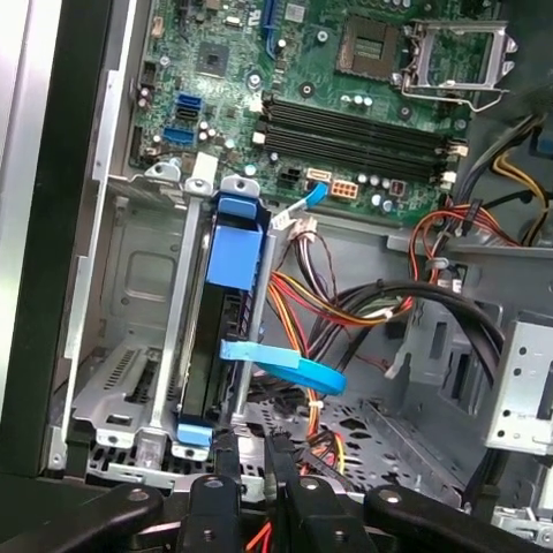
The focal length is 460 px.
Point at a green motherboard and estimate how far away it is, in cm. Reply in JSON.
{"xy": [279, 86], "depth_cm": 33.8}
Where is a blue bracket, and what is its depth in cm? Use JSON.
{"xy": [283, 363], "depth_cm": 20.1}
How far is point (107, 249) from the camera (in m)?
0.348
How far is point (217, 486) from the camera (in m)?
0.110
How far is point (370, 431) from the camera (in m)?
0.325
